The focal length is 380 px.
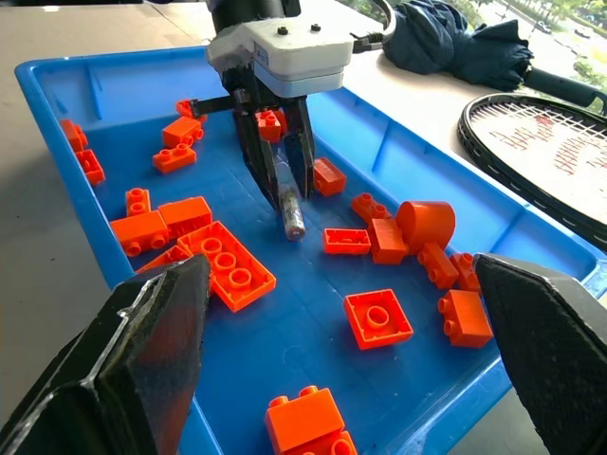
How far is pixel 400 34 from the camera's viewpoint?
53.3cm

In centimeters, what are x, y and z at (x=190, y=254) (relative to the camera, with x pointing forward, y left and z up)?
(22.1, 6.4, -1.6)

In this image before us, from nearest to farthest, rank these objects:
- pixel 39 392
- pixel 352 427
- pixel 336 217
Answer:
pixel 39 392
pixel 352 427
pixel 336 217

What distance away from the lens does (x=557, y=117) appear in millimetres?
473

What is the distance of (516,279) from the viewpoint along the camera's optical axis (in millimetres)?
80

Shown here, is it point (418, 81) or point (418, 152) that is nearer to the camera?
point (418, 152)

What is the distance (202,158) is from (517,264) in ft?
0.889

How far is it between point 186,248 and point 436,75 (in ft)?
1.614

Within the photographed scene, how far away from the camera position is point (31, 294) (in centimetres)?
21.1

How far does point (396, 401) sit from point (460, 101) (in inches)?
16.90

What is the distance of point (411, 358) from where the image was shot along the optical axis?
206 mm

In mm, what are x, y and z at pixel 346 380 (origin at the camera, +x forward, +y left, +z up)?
(193, -24, -79)

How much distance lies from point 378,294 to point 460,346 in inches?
2.14

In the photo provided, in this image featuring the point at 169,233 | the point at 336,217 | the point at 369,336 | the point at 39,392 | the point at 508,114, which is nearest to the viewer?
the point at 39,392

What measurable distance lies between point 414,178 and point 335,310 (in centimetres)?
12.6

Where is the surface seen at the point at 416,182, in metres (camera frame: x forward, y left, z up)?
(0.285, -0.089, 0.035)

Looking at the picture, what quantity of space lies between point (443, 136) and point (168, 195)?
0.298 metres

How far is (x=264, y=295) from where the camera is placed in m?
0.225

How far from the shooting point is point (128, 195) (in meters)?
0.256

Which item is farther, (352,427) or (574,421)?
(352,427)

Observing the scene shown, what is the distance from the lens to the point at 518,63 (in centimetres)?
54.4

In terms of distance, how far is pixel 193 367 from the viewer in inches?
3.33
